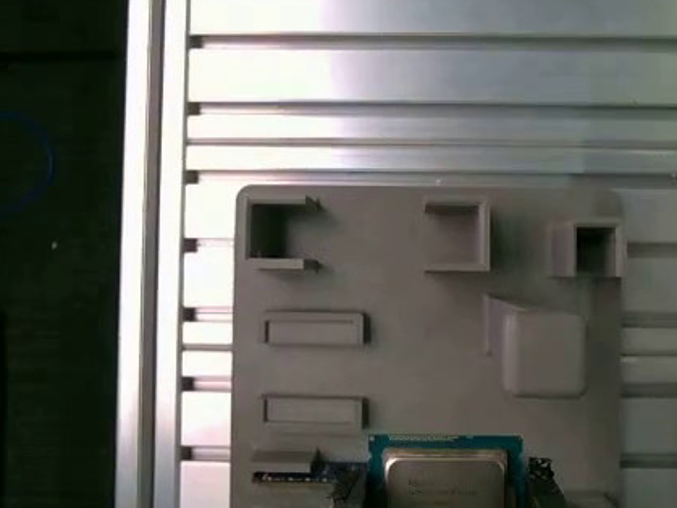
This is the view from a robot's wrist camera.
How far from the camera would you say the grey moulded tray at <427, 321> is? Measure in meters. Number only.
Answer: 0.356
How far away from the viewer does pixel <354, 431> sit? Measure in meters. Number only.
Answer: 0.349
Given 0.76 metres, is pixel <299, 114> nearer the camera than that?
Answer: yes
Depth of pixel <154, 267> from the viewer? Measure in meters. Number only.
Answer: 0.389
